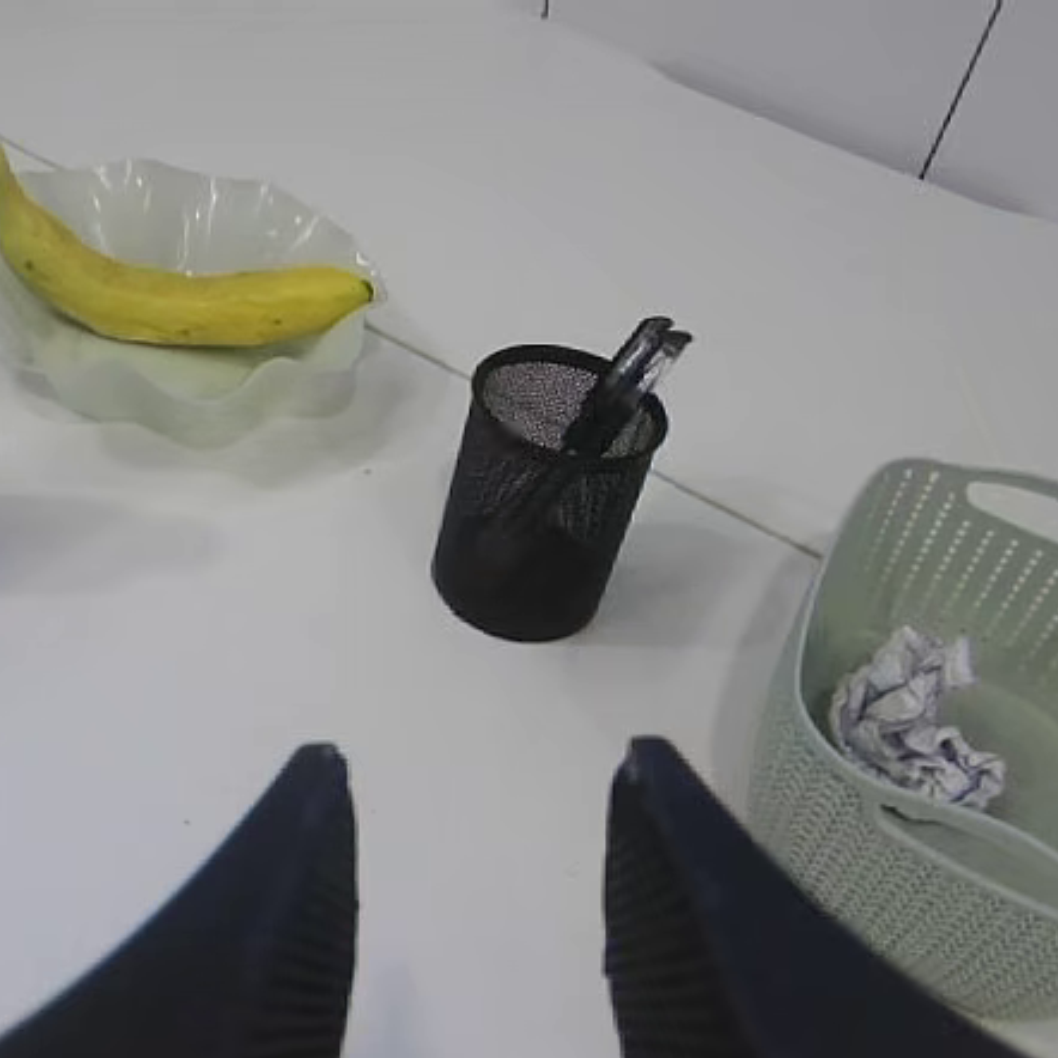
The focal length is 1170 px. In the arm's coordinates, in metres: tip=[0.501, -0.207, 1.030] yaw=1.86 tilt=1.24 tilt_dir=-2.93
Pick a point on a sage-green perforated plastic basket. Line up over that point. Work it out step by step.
Sage-green perforated plastic basket: pixel (1028, 908)
Going straight down, the gripper lands: below the picture
Gap right in the picture: about 0.215 m
Gap up in the picture: about 0.104 m
Picture right, in the arm's axes = (cos(yaw), sin(yaw)) = (cos(1.86), sin(1.86)) = (-0.285, 0.958)
Picture up, in the arm's axes = (-sin(yaw), cos(yaw)) = (-0.958, -0.285)
Move = gap right * picture right + gap up * picture up = 0.215 * (-0.285, 0.958) + 0.104 * (-0.958, -0.285) = (-0.161, 0.176) m
New position = tip + move = (0.501, -0.207) + (-0.161, 0.176) = (0.340, -0.031) m
Length of the move = sqrt((-0.161)^2 + 0.176^2) = 0.239 m
Already lined up (within 0.02 m)? 0.239 >= 0.02, so no
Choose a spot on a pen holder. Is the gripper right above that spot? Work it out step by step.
Pen holder: pixel (539, 515)
Going straight down, the gripper lands: below the picture
Gap right in the picture: about 0.077 m
Gap up in the picture: about 0.270 m
Picture right, in the arm's axes = (cos(yaw), sin(yaw)) = (cos(1.86), sin(1.86)) = (-0.285, 0.958)
Picture up, in the arm's axes = (-sin(yaw), cos(yaw)) = (-0.958, -0.285)
Move = gap right * picture right + gap up * picture up = 0.077 * (-0.285, 0.958) + 0.270 * (-0.958, -0.285) = (-0.281, -0.003) m
New position = tip + move = (0.501, -0.207) + (-0.281, -0.003) = (0.220, -0.210) m
Length of the move = sqrt((-0.281)^2 + (-0.003)^2) = 0.281 m
Lined up (within 0.02 m)? 0.281 >= 0.02, so no
